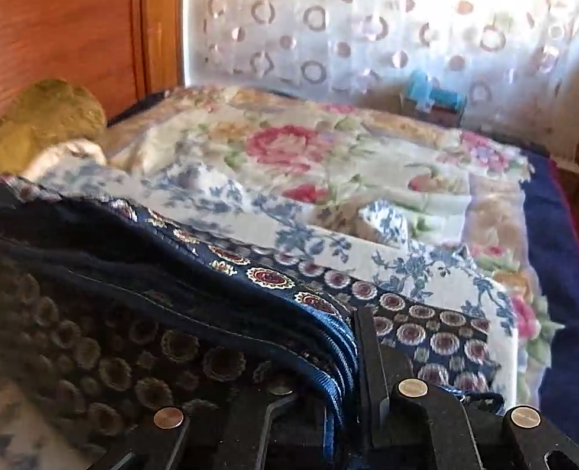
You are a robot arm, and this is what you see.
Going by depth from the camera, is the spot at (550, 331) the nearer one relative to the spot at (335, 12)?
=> Yes
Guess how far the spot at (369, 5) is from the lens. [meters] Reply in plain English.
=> 1.60 m or so.
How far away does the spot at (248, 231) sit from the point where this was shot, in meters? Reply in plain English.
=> Roughly 0.32 m.
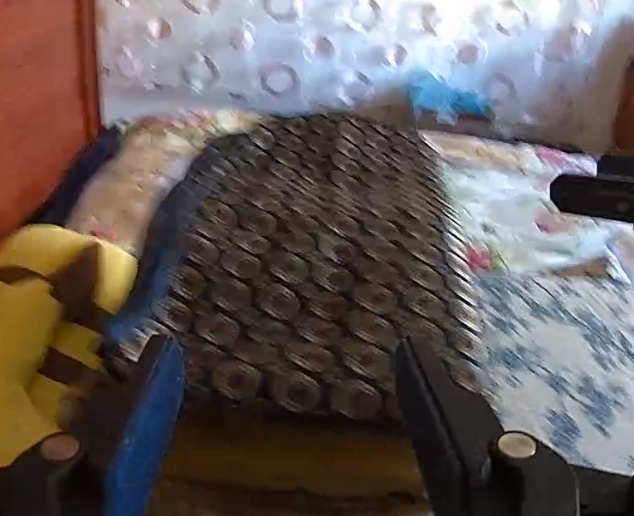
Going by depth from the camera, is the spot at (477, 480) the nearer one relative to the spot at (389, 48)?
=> Yes
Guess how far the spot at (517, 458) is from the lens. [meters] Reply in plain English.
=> 0.07 m or so.
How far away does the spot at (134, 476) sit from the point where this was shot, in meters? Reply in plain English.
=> Roughly 0.08 m.
